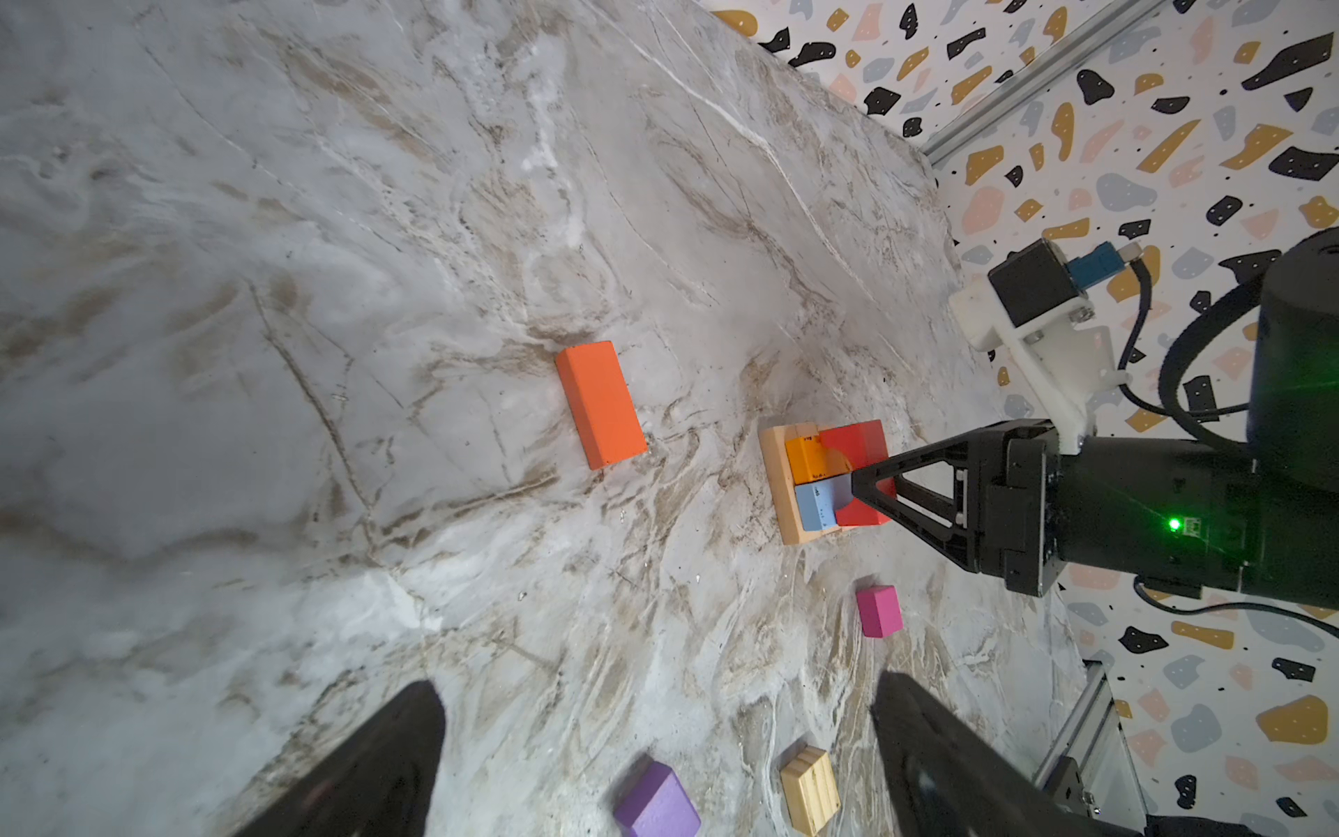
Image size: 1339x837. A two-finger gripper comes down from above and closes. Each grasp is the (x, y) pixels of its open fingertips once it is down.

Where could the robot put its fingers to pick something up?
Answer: [[542, 423], [644, 393]]

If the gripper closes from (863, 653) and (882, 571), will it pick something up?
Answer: Yes

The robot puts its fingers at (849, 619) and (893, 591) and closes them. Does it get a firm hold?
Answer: Yes

